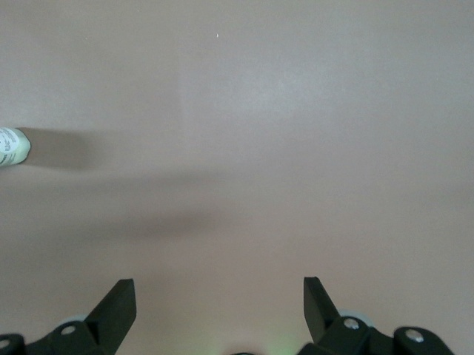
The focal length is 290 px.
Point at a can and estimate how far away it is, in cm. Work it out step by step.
Position in the image: (11, 146)
Edge pixels: (15, 129), (15, 164)
Span in pixels = 164 − 129 = 35 px
Real span ≈ 6.7 cm
Distance = focal length × real span ÷ span in pixels = 290 × 6.7 ÷ 35 = 55.5 cm
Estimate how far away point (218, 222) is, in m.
0.61
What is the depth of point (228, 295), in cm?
64.4
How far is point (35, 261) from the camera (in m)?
0.61
